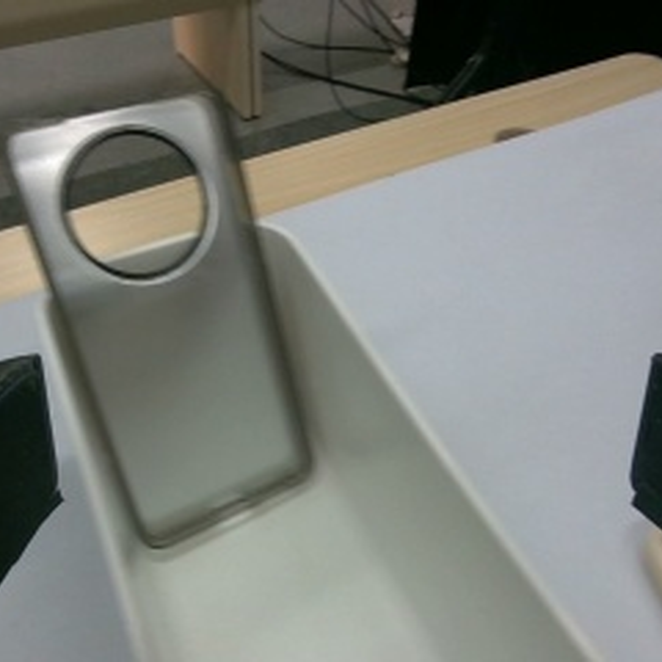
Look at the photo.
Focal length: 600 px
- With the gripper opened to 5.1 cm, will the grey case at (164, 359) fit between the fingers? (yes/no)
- no
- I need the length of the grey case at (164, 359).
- That's around 16.2 cm.
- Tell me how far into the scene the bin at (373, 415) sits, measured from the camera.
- Estimated at 20.4 cm.
